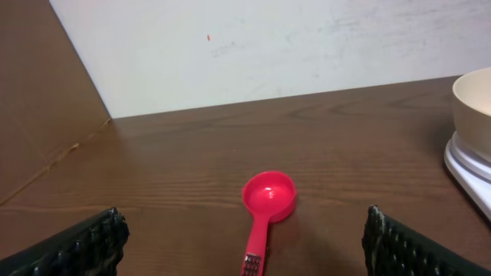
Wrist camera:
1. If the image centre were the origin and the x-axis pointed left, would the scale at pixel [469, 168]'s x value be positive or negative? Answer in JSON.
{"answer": "negative"}
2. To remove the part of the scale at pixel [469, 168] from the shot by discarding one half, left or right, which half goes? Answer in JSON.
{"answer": "right"}
